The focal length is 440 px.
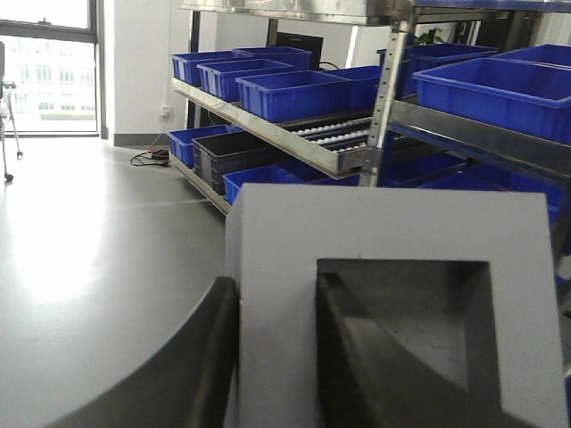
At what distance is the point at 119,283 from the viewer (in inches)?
79.14

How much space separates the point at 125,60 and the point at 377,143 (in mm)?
2794

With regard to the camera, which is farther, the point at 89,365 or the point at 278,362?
the point at 89,365

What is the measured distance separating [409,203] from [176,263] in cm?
219.4

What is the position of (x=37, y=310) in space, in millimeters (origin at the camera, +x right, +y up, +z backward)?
(-947, -467, -1773)

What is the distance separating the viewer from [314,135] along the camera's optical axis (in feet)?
6.391

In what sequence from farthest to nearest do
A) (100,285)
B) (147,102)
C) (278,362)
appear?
(147,102) → (100,285) → (278,362)

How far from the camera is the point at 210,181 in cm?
262.3

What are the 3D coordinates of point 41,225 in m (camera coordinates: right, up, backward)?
(-1.276, -0.170, -2.422)

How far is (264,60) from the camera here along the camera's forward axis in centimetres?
270.7

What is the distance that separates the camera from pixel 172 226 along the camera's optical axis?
2.589 meters

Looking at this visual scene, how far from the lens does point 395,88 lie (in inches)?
59.83

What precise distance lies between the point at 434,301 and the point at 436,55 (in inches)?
80.60

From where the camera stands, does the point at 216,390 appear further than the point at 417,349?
No

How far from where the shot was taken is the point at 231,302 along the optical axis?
10.1cm

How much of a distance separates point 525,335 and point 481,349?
1.1cm

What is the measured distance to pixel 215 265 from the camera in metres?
2.231

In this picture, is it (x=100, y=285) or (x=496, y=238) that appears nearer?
(x=496, y=238)

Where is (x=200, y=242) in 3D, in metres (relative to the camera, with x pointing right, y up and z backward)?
(-0.415, -0.271, -2.438)

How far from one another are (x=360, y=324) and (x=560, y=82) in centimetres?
157.2

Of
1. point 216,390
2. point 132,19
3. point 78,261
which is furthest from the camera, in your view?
point 132,19

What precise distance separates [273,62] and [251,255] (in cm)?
266.0

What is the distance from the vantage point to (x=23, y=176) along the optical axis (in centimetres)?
300.3
